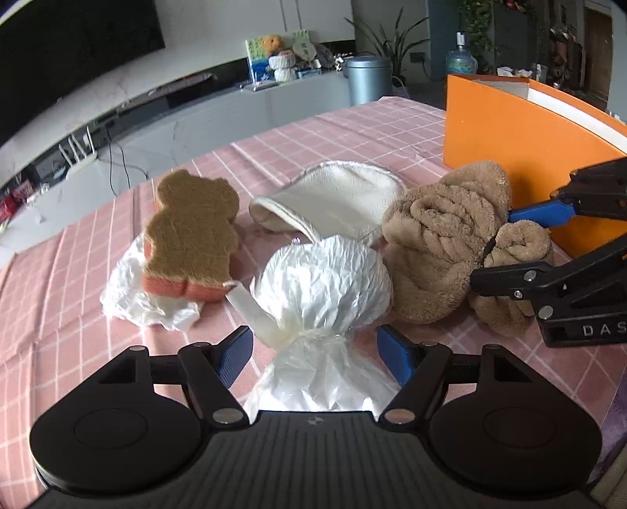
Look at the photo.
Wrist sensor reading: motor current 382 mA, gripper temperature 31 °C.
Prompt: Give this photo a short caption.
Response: Gripper above soft items on a checked tablecloth

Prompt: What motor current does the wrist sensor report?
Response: The motor current is 382 mA.

Prompt: depth from camera for the knotted brown plush towel @ (443,235)
Roughly is fine. Reply in plain English.
Response: It's 165 mm away.

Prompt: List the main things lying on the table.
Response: bear-shaped sponge, white cloth item, plastic-wrapped bundle, brown towel, orange box

Prompt: Tell me the distance from the viewpoint to the pink checked tablecloth @ (333,133). Roughly is fine. Reply in plain English.
Response: Its depth is about 420 mm.

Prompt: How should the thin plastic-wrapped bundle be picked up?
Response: Gently, without tearing the plastic

Prompt: How far off is the spot at pixel (272,140) from whoever took this picture? Roughly is fine. Reply in plain English.
Response: Maybe 432 mm.

Prompt: Which has the lower depth value, the spot at pixel (566,289) or the bear-shaped brown sponge @ (192,231)? Reply in plain English.
Response: The spot at pixel (566,289), by the look of it.

